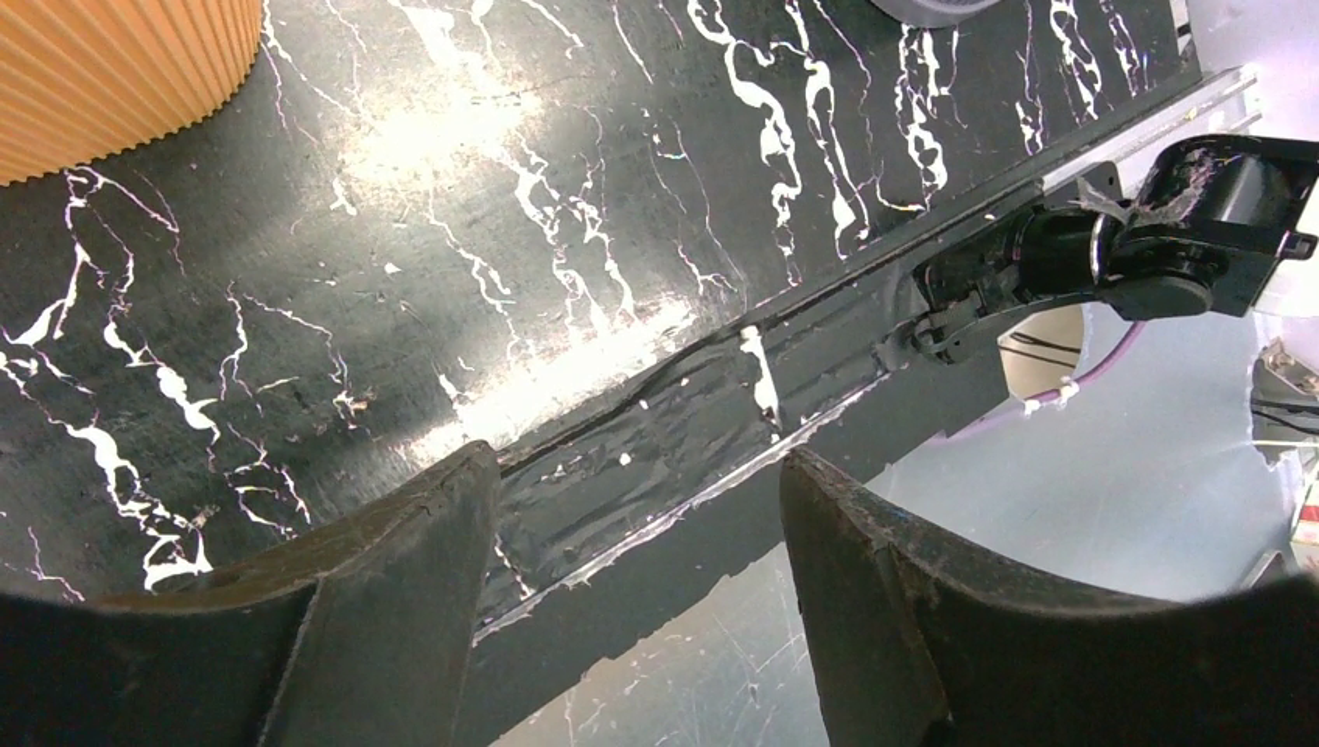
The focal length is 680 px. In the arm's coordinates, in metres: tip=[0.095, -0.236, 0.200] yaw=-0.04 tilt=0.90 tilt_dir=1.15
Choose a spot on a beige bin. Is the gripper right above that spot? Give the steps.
Beige bin: at (122, 69)
Spot straight below the gripper: (475, 394)
Error right in the picture ≈ -0.112 m
Error up in the picture ≈ 0.101 m
Picture right, in the arm's axes = (cos(yaw), sin(yaw)) = (cos(-0.04), sin(-0.04)) = (0.999, -0.040)
Picture up, in the arm's axes = (-sin(yaw), cos(yaw)) = (0.040, 0.999)
Move = error right × picture right + error up × picture up = -0.112 × (0.999, -0.040) + 0.101 × (0.040, 0.999) = (-0.108, 0.105) m
Target = tip + move = (0.095, -0.236) + (-0.108, 0.105) = (-0.013, -0.131) m
Length of the move = √((-0.108)² + 0.105²) = 0.151 m
Lined up (within 0.02 m)? 0.151 ≥ 0.02, so no
